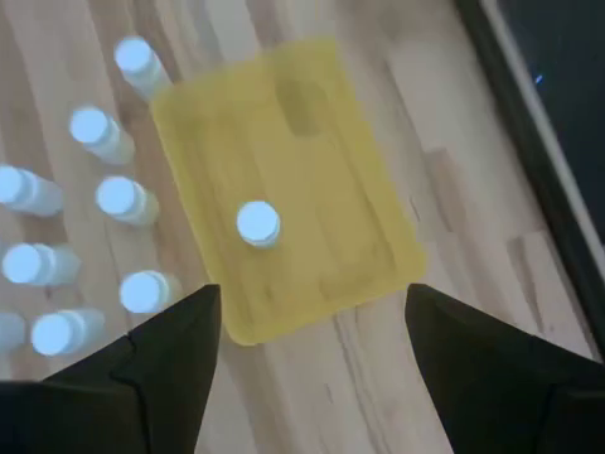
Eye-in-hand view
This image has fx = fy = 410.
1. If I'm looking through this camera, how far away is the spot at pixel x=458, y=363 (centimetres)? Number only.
8.3
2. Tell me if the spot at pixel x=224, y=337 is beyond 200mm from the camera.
yes
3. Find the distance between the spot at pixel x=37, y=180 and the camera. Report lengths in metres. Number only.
0.381
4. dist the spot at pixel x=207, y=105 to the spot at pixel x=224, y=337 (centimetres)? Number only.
24.6
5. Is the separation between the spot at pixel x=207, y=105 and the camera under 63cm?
yes
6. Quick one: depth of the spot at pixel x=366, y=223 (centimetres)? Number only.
43.8
